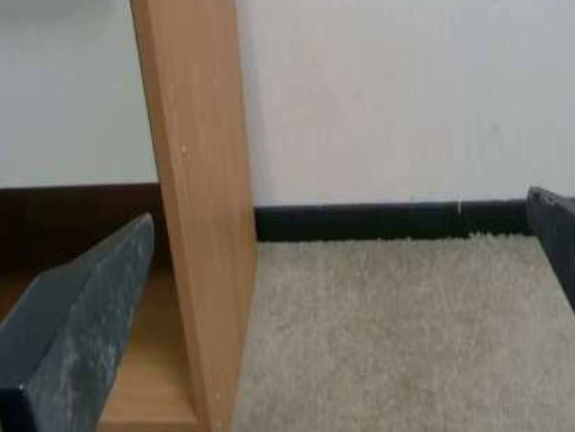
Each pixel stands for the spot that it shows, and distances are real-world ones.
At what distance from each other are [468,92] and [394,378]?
1.200 ft

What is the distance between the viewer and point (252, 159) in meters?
0.790

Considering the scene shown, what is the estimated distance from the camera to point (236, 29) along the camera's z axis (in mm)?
655

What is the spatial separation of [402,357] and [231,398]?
0.763 ft

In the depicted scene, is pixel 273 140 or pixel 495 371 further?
pixel 273 140

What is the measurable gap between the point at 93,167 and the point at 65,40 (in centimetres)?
8.5

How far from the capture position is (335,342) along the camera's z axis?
26.09 inches

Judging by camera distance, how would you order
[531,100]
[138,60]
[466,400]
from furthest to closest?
[531,100], [466,400], [138,60]

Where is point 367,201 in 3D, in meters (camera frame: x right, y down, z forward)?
(0.143, -0.020, 0.823)

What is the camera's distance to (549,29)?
68.9 centimetres

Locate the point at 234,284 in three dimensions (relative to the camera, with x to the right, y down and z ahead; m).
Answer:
(-0.068, 0.066, 0.609)

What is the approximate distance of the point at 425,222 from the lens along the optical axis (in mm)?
816

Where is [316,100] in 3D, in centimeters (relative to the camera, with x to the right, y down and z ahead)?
(4.9, -14.2, 75.0)

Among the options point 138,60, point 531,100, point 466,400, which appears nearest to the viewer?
point 138,60

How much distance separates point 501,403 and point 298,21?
48.8cm

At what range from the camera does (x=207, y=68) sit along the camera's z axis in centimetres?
50.4

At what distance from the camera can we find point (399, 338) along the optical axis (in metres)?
0.662

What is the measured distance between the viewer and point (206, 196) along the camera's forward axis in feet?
1.631

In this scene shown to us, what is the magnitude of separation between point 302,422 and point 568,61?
1.915 ft

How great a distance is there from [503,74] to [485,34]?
0.202 ft

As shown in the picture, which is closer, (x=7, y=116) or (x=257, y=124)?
(x=7, y=116)

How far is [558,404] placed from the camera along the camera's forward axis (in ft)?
1.889

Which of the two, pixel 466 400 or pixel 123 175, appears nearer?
pixel 123 175
